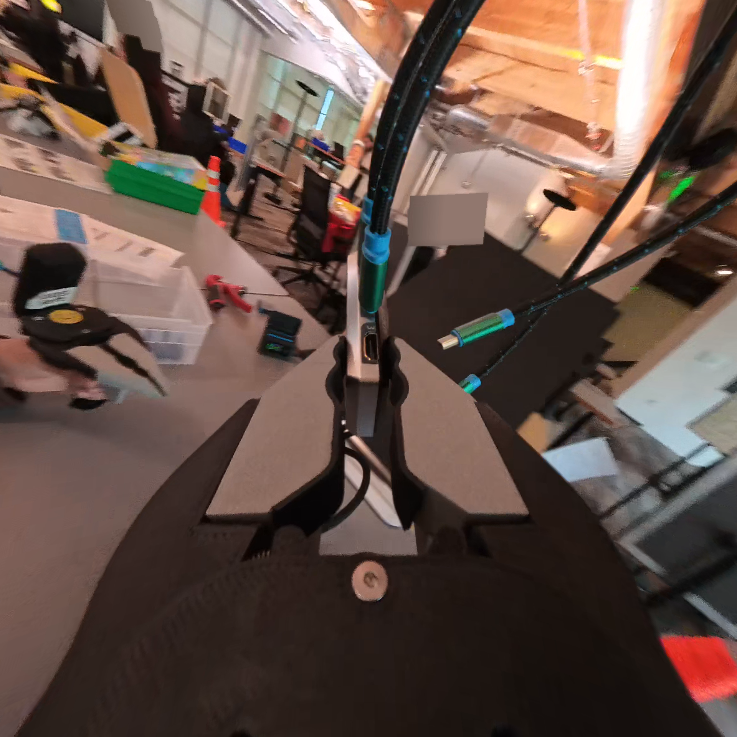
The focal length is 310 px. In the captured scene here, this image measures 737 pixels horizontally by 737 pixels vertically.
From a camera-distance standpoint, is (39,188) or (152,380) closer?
(152,380)

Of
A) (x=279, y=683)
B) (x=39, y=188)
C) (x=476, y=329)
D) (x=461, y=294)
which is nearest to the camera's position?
(x=279, y=683)

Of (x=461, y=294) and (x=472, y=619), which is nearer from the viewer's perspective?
(x=472, y=619)

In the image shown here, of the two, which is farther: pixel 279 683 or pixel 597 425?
pixel 597 425

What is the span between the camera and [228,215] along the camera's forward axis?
4.168 m

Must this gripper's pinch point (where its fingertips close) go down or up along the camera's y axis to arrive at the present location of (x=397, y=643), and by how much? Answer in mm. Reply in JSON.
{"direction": "down", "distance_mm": 52}

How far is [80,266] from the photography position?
324mm

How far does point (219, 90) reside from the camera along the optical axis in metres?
3.449

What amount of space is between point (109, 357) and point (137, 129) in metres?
1.458

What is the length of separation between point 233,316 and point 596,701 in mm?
833

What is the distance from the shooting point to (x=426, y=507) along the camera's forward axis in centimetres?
6.9

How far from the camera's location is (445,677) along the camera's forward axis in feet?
0.133

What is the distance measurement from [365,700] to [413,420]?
5.7 cm

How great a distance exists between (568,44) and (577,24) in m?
0.154

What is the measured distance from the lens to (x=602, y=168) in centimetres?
415.0

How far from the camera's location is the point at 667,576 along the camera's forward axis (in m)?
0.645

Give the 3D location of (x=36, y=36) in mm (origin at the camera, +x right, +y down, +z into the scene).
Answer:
(-3292, -3296, 3068)

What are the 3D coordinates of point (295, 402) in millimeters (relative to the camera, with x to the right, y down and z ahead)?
(-22, 10, 94)

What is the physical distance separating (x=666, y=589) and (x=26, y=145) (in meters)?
2.076

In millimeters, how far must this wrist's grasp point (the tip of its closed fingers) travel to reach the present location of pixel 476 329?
70

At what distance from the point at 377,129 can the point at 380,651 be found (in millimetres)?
118

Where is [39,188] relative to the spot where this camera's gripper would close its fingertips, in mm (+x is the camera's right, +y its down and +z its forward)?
(-863, -458, 658)

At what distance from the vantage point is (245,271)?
3.304 ft

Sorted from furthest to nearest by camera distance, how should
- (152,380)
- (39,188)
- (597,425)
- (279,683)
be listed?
(597,425), (39,188), (152,380), (279,683)

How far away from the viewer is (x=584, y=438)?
352.4 centimetres

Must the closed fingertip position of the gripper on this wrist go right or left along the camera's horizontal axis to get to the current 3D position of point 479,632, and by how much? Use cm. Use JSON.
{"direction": "right", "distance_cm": 1.6}

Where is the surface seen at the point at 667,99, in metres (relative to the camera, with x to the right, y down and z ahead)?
(2.844, -2.562, 2.942)
